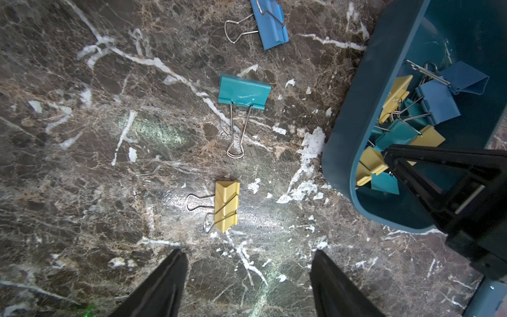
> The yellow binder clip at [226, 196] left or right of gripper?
left
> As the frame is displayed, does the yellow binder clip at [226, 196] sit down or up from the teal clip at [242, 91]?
down
